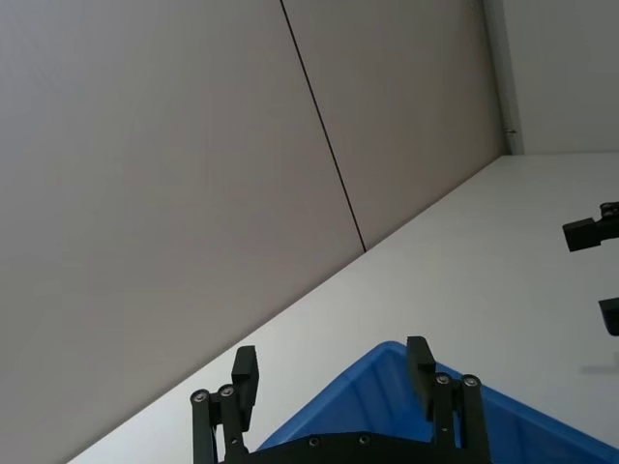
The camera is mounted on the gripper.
Camera-wise, the point at (267,148) or the point at (57,47), which is closer? Answer: Of the point at (267,148) and the point at (57,47), the lower depth value goes to the point at (57,47).
Camera-to-point at (597,380) range? In cm, please. Answer: Along the camera's viewing axis, the point at (597,380) is 30.8 cm out.
nearer the camera? the point at (258,330) or the point at (212,381) Answer: Weighing the point at (258,330) against the point at (212,381) for camera distance, the nearer is the point at (212,381).
Is the point at (510,442) nearer to the camera than the point at (211,198), or the other way round? Answer: When the point at (211,198) and the point at (510,442) are compared by distance to the camera, the closer is the point at (510,442).
How far would I have to move to get from the point at (212,381) to the point at (510,442) in a straight line? In cm, please. Answer: The straight-line distance between the point at (212,381) and the point at (510,442) is 33.8 cm.
